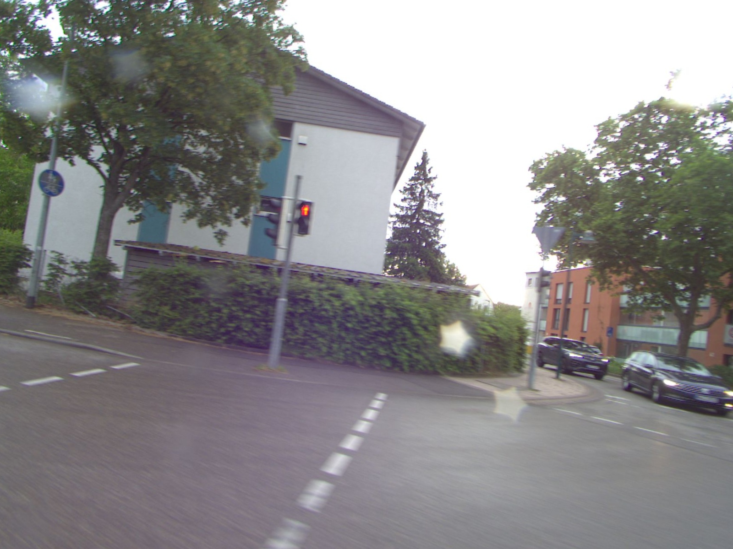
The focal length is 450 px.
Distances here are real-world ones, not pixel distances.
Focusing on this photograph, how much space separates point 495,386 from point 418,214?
29890 mm

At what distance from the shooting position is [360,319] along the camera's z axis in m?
10.3

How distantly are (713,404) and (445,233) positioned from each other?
29.6 metres

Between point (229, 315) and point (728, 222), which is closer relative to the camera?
point (229, 315)

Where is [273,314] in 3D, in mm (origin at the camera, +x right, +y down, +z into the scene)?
(-2049, 854, 9866)

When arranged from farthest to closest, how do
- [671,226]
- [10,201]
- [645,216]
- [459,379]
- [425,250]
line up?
1. [425,250]
2. [10,201]
3. [645,216]
4. [671,226]
5. [459,379]

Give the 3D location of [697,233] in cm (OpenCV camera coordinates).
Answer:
(1540, -182, 2153)

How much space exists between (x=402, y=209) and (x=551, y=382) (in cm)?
2746

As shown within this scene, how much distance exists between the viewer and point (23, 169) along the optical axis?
26239mm

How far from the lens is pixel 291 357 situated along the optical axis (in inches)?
382

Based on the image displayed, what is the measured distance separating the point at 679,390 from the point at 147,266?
1501 centimetres

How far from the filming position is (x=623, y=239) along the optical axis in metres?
22.5

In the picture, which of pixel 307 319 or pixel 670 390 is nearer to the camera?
pixel 307 319

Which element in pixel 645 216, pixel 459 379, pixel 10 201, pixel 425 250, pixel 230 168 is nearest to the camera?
pixel 459 379

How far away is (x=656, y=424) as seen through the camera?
29.9 ft

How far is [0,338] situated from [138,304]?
3156mm

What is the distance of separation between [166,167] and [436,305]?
29.7 feet

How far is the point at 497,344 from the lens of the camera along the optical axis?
13.7m

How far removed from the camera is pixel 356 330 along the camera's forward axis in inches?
410

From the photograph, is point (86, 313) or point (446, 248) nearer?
point (86, 313)

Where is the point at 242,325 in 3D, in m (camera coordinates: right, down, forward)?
(-2.70, 1.08, 9.74)

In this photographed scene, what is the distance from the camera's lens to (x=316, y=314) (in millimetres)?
10143

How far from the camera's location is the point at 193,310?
977cm
